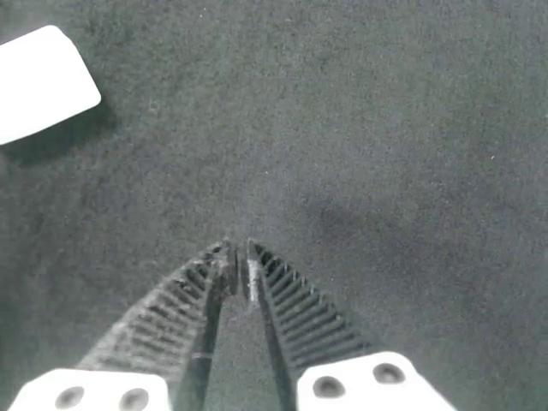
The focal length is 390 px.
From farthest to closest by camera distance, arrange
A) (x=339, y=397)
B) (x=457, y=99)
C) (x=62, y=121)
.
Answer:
(x=457, y=99)
(x=62, y=121)
(x=339, y=397)

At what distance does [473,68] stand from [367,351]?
168mm

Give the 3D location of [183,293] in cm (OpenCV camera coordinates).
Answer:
(-2.2, 2.4, 10.2)

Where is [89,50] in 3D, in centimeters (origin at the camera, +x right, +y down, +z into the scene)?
(-7.9, -6.6, 17.2)

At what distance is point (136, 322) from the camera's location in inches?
3.59

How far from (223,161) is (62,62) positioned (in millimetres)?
76

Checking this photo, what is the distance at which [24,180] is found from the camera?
170 mm

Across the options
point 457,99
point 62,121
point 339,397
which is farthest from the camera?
point 457,99

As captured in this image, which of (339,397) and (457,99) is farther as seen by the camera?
(457,99)

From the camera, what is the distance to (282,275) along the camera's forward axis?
0.11 metres

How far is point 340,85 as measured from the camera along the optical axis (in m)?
0.19

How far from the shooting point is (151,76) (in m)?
0.17

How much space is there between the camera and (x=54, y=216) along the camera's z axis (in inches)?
6.74

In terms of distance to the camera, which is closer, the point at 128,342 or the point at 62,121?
the point at 128,342

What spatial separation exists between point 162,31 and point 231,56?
0.107 ft

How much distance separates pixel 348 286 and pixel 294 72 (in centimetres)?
10.5

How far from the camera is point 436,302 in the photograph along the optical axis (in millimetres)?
194

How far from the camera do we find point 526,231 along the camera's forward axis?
0.654 feet

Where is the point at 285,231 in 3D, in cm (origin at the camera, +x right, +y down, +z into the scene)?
(0.8, 1.5, 18.4)

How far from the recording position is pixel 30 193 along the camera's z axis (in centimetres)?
17.0

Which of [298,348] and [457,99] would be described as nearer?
[298,348]

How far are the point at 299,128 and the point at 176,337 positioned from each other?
0.397 ft

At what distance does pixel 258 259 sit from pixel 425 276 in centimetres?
11.0
